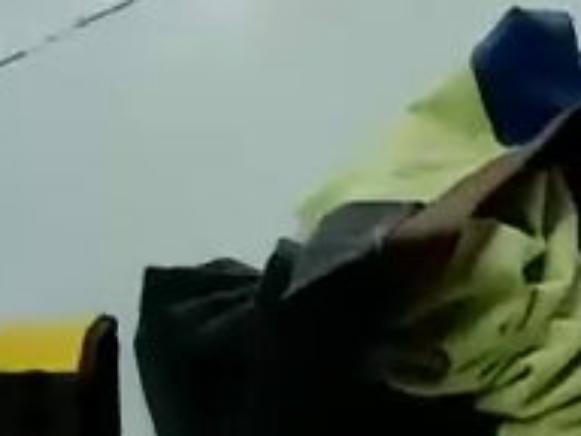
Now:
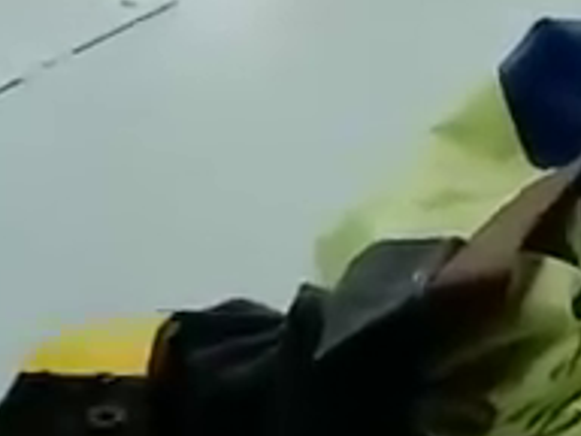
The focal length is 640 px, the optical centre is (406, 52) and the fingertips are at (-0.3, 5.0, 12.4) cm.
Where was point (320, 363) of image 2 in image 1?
[286, 304]
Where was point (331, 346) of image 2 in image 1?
[295, 290]
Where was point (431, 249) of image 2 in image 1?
[393, 210]
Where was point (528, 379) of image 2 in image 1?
[476, 332]
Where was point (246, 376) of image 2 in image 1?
[220, 329]
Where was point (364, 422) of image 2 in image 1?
[326, 366]
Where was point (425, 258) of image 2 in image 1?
[386, 217]
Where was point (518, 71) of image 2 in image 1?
[490, 55]
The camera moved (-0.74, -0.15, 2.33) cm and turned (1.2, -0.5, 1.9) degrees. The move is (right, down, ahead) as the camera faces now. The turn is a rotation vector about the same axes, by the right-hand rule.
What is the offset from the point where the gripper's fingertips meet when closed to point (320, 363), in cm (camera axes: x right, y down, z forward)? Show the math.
Same point in image 1: (286, 304)
Lens distortion: too large to triangulate
Estimated depth ~ 14.8 cm
Right of the camera ~ -2.2 cm
Down from the camera ~ 7.9 cm
From the fingertips = (right, down, depth) - fingertips = (-2.2, 7.9, 14.8) - (-0.3, 5.0, 12.4) = (-1.9, 2.9, 2.4) cm
Would the fingertips close on that exact spot? no
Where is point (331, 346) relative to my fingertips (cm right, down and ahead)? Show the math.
Same point in image 1: (295, 290)
Lens distortion: too large to triangulate
Estimated depth ~ 14.7 cm
Right of the camera ~ -1.9 cm
Down from the camera ~ 7.3 cm
From the fingertips = (right, down, depth) - fingertips = (-1.9, 7.3, 14.7) - (-0.3, 5.0, 12.4) = (-1.6, 2.3, 2.3) cm
Would the fingertips close on that exact spot? no
